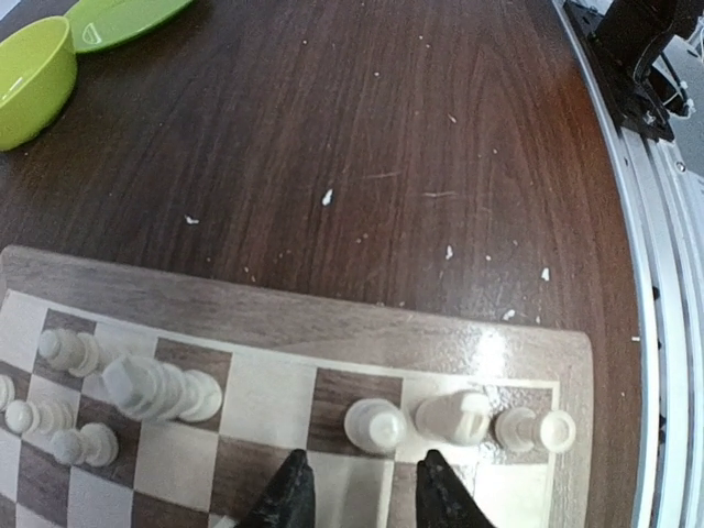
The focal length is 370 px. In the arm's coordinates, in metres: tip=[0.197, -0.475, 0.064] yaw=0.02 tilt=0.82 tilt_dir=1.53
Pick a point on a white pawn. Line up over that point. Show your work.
White pawn: at (375, 424)
Going straight down, the gripper lands at: (362, 459)
Gap right in the picture ~ 0.001 m
Gap up in the picture ~ 0.012 m
Picture right, in the arm's axes = (cos(yaw), sin(yaw)) = (cos(0.02), sin(0.02)) = (1.000, 0.020)
Picture up, in the arm's axes = (-sin(yaw), cos(yaw)) = (-0.020, 1.000)
Move = gap right * picture right + gap up * picture up = 0.001 * (1.000, 0.020) + 0.012 * (-0.020, 1.000) = (0.001, 0.012) m
Goal = tip + move = (0.197, -0.475) + (0.001, 0.012) = (0.198, -0.463) m
Distance to move = sqrt(0.001**2 + 0.012**2) = 0.012 m
Lined up already (within 0.02 m)? 0.012 < 0.02, so yes
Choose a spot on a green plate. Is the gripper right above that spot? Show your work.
Green plate: at (103, 24)
Going straight down, the gripper lands at: (362, 459)
Gap right in the picture ~ -0.235 m
Gap up in the picture ~ 0.307 m
Picture right, in the arm's axes = (cos(yaw), sin(yaw)) = (cos(0.02), sin(0.02)) = (1.000, 0.020)
Picture up, in the arm's axes = (-sin(yaw), cos(yaw)) = (-0.020, 1.000)
Move = gap right * picture right + gap up * picture up = -0.235 * (1.000, 0.020) + 0.307 * (-0.020, 1.000) = (-0.241, 0.302) m
Goal = tip + move = (0.197, -0.475) + (-0.241, 0.302) = (-0.044, -0.173) m
Distance to move = sqrt((-0.241)**2 + 0.302**2) = 0.386 m
Lined up (within 0.02 m)? 0.386 >= 0.02, so no
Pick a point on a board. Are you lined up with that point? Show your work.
Board: at (292, 358)
Going straight down, the gripper lands at: (362, 459)
Gap right in the picture ~ -0.024 m
Gap up in the picture ~ 0.034 m
Picture right, in the arm's axes = (cos(yaw), sin(yaw)) = (cos(0.02), sin(0.02)) = (1.000, 0.020)
Picture up, in the arm's axes = (-sin(yaw), cos(yaw)) = (-0.020, 1.000)
Move = gap right * picture right + gap up * picture up = -0.024 * (1.000, 0.020) + 0.034 * (-0.020, 1.000) = (-0.025, 0.034) m
Goal = tip + move = (0.197, -0.475) + (-0.025, 0.034) = (0.172, -0.441) m
Distance to move = sqrt((-0.025)**2 + 0.034**2) = 0.042 m
Lined up (within 0.02 m)? 0.042 >= 0.02, so no
